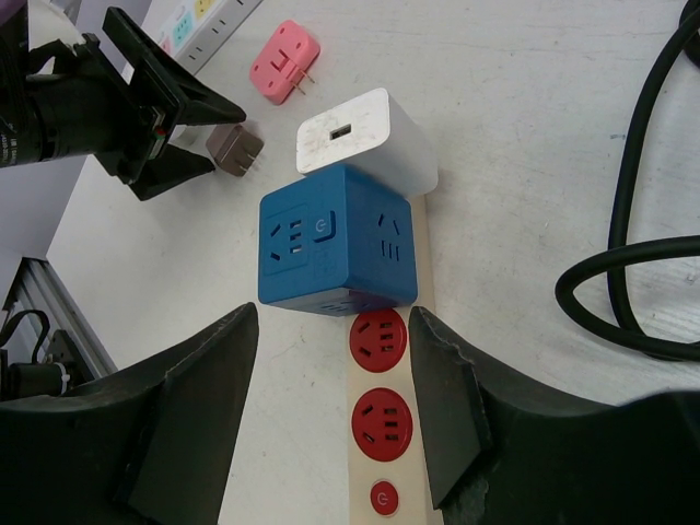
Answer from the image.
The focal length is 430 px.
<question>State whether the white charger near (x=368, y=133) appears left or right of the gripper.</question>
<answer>I'm going with right.</answer>
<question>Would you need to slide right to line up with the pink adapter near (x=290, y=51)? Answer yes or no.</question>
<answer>no</answer>
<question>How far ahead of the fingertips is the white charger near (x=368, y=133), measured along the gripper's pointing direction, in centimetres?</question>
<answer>Around 9 centimetres forward.</answer>
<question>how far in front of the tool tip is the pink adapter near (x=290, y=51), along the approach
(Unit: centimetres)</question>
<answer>30 centimetres from the fingertips.</answer>
